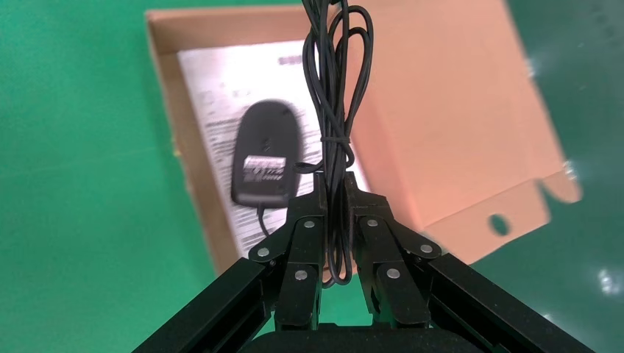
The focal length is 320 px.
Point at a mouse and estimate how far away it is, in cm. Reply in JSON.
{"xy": [269, 146], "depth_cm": 30.8}
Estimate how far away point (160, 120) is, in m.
0.30
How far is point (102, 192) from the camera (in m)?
0.27
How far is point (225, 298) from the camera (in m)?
0.08
